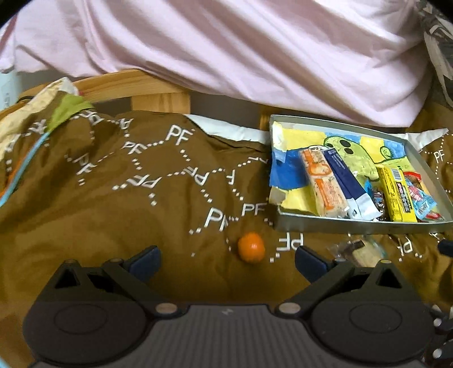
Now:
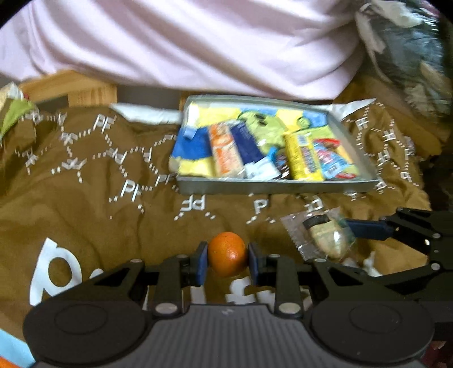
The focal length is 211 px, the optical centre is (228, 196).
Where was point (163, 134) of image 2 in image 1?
[246, 154]
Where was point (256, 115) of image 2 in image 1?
[341, 141]
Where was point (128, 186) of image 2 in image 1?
[214, 215]
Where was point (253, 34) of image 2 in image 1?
[335, 51]
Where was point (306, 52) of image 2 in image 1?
[383, 75]
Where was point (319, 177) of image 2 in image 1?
[414, 218]
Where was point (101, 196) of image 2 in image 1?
[180, 225]
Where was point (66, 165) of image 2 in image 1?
[134, 182]
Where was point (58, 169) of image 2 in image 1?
[124, 185]
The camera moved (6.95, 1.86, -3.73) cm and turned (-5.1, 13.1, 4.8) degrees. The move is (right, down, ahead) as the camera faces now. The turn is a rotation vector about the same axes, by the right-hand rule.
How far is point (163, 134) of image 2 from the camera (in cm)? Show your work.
Same point in image 1: (246, 154)
Lens distortion: too large to triangulate
Depth ≈ 38.0 cm
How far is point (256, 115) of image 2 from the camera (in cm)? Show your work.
Same point in image 1: (341, 141)
Lens distortion: too large to triangulate
Depth ≈ 45.0 cm
